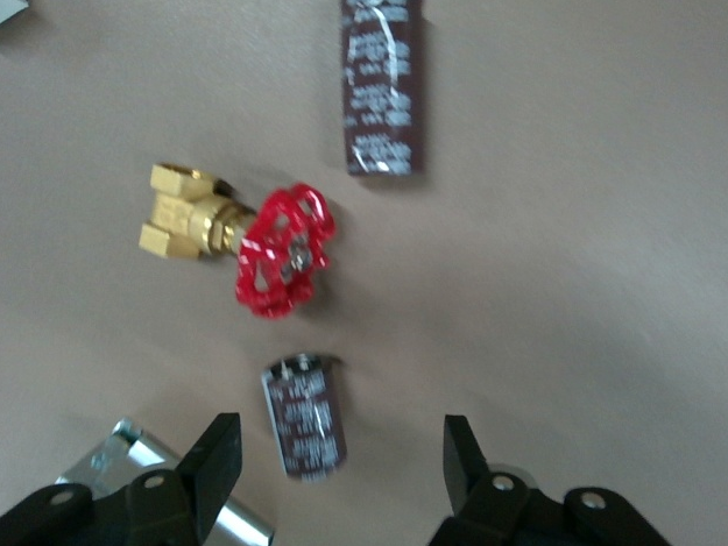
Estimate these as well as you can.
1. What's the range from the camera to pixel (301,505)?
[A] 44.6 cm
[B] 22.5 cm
B
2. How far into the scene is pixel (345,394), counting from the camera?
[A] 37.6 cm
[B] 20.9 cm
B
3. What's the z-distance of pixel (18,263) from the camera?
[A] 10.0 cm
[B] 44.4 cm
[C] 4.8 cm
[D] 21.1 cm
D
